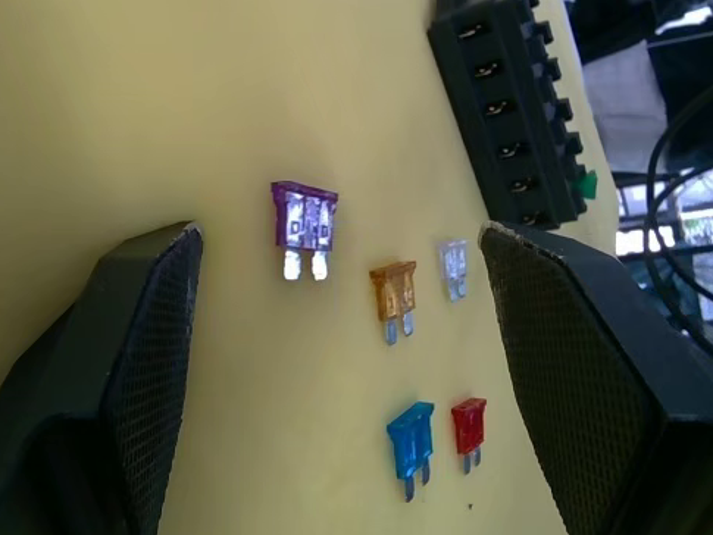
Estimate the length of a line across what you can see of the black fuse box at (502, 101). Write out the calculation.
Physical span ≈ 3.8 cm
Edges: (456, 116), (553, 86)
Span in pixels = √((553 - 456)² + (116 - 86)²) = 102 px
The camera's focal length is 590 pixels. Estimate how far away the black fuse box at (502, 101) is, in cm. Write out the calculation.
Distance from the camera = focal length × physical span / span in pixels = 590 × 3.8 / 102 = 22.0 cm
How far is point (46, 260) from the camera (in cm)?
7.8
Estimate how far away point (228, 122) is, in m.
0.112
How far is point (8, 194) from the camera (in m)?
0.076
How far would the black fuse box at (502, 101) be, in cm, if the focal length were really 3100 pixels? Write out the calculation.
Distance from the camera = focal length × physical span / span in pixels = 3100 × 3.8 / 102 = 115.5 cm
